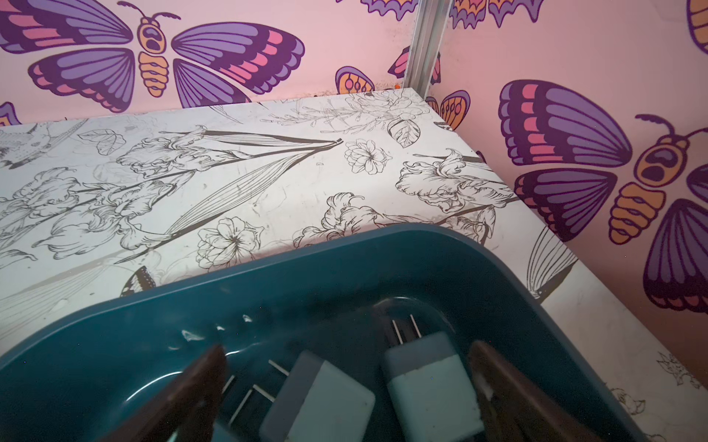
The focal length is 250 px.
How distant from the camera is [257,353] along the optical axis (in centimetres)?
16.2

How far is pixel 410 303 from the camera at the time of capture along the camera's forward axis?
0.614ft

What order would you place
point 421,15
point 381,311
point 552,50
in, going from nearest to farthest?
point 381,311
point 552,50
point 421,15

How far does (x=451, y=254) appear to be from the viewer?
0.158 m

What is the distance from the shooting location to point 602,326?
0.192 meters

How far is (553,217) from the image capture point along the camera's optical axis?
0.289m

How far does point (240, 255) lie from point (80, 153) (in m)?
0.250

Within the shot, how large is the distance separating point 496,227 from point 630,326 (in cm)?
11.4

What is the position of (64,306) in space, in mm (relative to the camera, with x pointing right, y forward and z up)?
(-206, 180, -61)

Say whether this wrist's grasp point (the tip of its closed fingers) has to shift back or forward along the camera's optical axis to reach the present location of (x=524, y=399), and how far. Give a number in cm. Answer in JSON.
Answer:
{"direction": "back", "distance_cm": 2.8}

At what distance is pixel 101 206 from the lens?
24.1 cm

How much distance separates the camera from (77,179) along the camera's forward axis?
263mm

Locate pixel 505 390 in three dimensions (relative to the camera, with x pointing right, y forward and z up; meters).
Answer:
(0.046, 0.073, -0.048)

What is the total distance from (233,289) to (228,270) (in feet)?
0.036

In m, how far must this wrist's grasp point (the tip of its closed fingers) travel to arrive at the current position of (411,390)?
0.064

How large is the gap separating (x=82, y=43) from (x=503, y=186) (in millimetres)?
546

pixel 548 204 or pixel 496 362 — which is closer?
pixel 496 362

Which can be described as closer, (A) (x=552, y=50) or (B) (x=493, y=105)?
(A) (x=552, y=50)

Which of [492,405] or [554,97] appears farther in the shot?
[554,97]

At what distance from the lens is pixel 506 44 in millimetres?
308

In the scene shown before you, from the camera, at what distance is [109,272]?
0.198 m

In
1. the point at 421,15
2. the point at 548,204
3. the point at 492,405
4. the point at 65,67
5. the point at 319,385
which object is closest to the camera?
the point at 492,405

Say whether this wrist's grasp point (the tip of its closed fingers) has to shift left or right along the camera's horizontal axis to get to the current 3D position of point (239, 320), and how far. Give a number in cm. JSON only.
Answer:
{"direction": "left", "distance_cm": 6.6}

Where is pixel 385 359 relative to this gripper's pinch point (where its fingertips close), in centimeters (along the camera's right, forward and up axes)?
(2.1, 5.2, -2.8)

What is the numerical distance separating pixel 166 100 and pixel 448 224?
436 millimetres

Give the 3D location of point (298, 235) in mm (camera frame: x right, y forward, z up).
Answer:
(-47, 233, -17)

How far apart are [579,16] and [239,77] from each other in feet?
1.376
